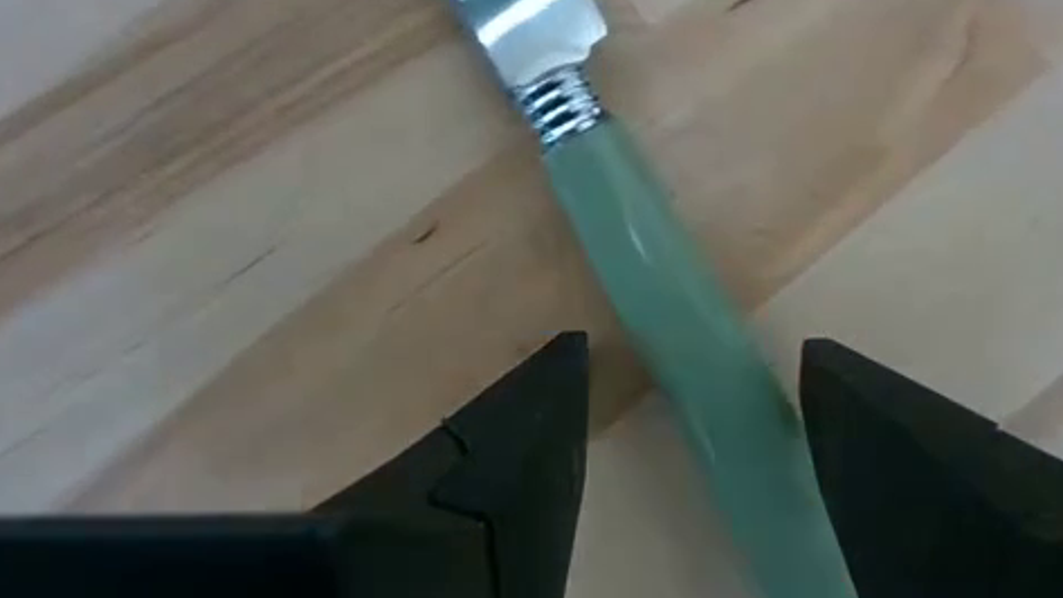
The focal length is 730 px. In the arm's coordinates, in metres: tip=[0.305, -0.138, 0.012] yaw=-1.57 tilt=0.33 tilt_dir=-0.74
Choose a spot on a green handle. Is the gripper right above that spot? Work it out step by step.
Green handle: at (677, 311)
Going straight down, the gripper lands at: (698, 366)
Offset right in the picture ≈ -0.004 m
Offset up in the picture ≈ 0.010 m
Picture right, in the arm's axes = (cos(yaw), sin(yaw)) = (cos(-1.57), sin(-1.57)) = (0.001, -1.000)
Picture up, in the arm's axes = (-sin(yaw), cos(yaw)) = (1.000, 0.001)
Move = offset right × picture right + offset up × picture up = -0.004 × (0.001, -1.000) + 0.010 × (1.000, 0.001) = (0.010, 0.004) m
Target = tip + move = (0.305, -0.138) + (0.010, 0.004) = (0.315, -0.134) m
Length of the move = √(0.010² + 0.004²) = 0.011 m
Lined up (within 0.02 m)? 0.011 < 0.02, so yes
